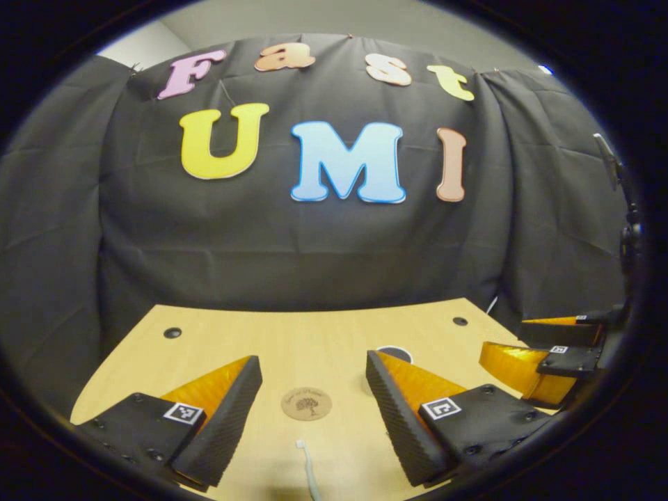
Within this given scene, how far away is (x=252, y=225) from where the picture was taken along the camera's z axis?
74.7cm

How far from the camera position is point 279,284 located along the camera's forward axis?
0.798 m

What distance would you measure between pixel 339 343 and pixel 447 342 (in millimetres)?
295

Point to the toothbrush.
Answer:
(308, 467)

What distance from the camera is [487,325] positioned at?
1.836 ft

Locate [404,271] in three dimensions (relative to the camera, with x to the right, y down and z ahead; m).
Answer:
(0.285, 0.095, 0.859)

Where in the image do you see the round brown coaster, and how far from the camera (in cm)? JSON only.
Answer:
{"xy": [307, 403], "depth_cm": 32.1}

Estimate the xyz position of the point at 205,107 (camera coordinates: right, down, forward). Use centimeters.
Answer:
(-49.9, -67.6, 61.4)

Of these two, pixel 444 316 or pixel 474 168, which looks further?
pixel 474 168

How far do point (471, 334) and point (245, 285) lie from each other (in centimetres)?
79.1

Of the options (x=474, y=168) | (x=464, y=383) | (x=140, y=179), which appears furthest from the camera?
(x=474, y=168)

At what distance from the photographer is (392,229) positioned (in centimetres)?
82.1

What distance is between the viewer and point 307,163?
72.6cm

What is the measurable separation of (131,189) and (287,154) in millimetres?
705

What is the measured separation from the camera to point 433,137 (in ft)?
2.454

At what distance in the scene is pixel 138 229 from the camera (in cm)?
66.1

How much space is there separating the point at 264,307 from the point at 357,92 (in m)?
1.050

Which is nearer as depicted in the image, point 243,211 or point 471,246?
point 243,211

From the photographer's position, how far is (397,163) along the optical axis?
76.1 centimetres
